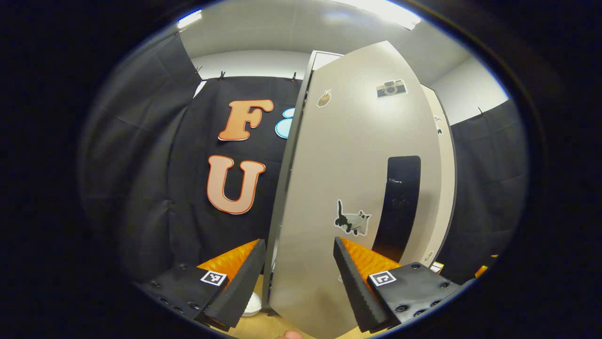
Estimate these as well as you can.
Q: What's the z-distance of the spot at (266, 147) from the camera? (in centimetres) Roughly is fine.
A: 74 cm
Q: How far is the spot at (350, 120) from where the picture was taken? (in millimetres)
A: 218 mm
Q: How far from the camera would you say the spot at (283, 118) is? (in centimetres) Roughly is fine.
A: 78 cm
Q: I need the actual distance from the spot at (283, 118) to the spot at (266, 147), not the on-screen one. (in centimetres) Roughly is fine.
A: 21 cm
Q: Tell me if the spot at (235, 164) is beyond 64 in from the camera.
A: no
